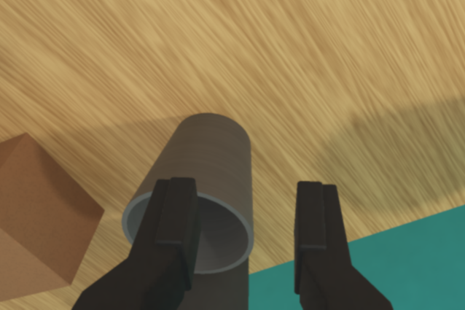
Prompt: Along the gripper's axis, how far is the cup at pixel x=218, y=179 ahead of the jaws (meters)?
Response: The along-axis distance from the fingertips to the cup at pixel x=218, y=179 works out to 0.084 m.

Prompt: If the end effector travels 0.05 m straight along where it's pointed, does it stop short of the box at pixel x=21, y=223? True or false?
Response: true

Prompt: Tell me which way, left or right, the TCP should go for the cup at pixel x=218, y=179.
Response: To grasp the cup at pixel x=218, y=179, the jaws have to slide left.

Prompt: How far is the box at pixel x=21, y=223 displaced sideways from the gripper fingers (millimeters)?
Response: The left-right offset of the box at pixel x=21, y=223 with respect to the end effector is 156 mm to the left.

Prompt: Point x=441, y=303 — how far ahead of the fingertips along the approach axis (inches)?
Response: Ignoring sideways offset, point x=441, y=303 is ahead of the fingertips along the tool axis by 6.1 in.

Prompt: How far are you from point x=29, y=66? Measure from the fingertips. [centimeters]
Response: Right now, point x=29, y=66 is 22.2 cm from the gripper tips.

